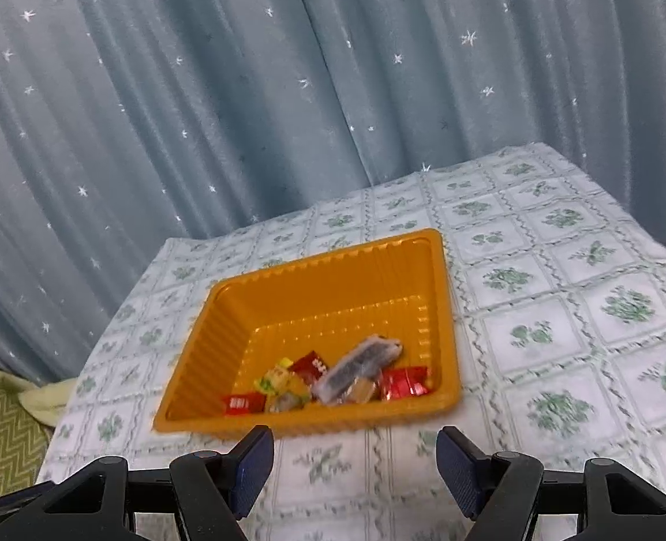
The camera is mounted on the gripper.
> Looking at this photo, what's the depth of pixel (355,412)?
approximately 29.3 centimetres
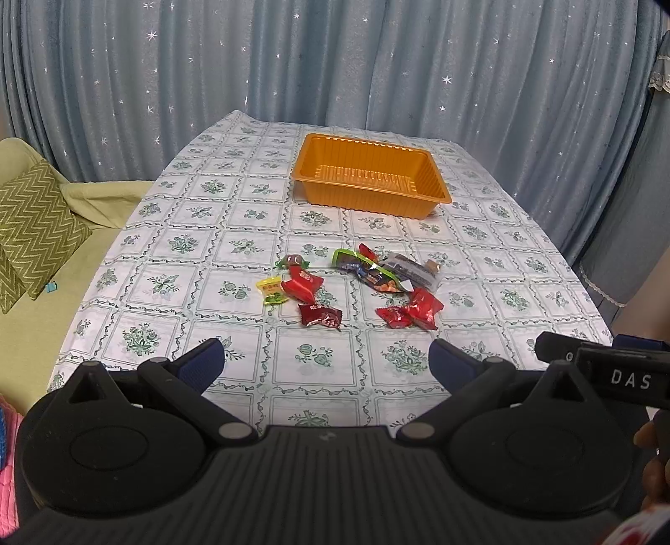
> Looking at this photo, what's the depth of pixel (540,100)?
approximately 81.4 centimetres
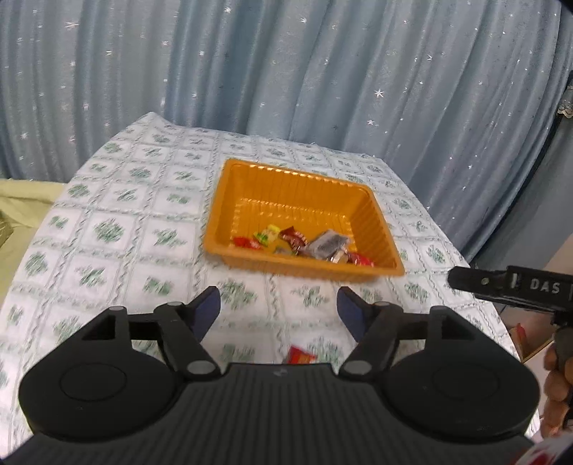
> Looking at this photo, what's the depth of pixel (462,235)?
approximately 122.9 centimetres
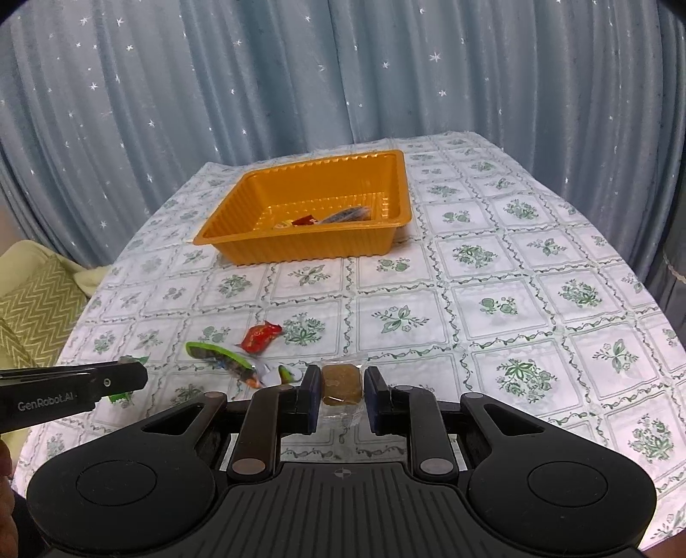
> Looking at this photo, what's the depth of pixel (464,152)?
approximately 59.9 centimetres
